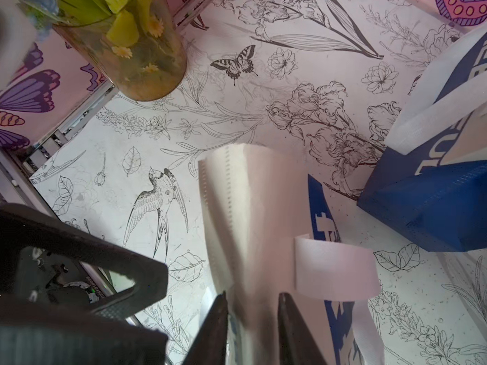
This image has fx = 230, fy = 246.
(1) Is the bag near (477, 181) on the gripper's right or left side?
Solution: right
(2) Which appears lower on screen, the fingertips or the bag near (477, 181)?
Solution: the fingertips
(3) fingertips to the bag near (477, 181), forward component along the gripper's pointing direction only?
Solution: 12.1 centimetres
